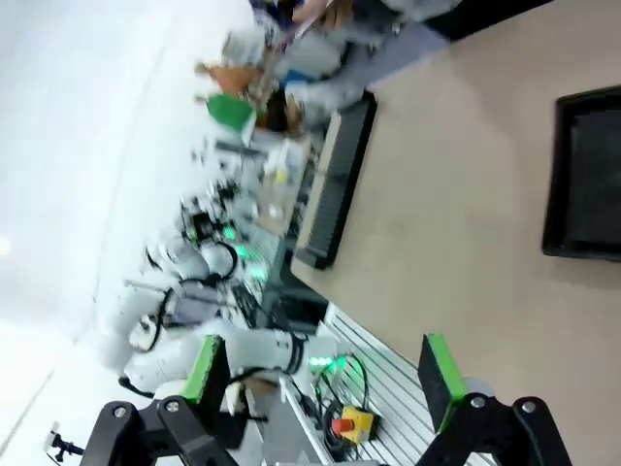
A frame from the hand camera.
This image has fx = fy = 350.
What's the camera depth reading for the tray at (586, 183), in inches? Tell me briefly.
Roughly 11.5 in.
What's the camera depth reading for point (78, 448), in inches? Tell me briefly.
Roughly 17.8 in.
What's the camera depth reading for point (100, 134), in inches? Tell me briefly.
Roughly 177.6 in.
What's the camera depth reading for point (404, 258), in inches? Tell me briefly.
Roughly 24.2 in.
